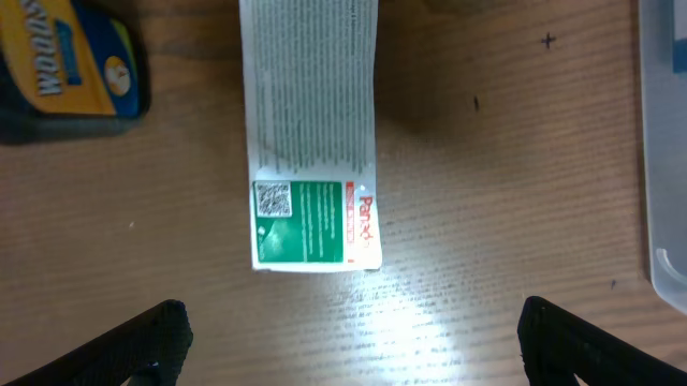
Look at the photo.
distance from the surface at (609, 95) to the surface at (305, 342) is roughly 18.2 cm
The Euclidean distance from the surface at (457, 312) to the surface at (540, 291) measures 4.2 cm.
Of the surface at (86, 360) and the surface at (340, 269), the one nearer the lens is the surface at (86, 360).
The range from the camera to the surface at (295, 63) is 11.9 cm.
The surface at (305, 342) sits 17.6 cm from the camera.
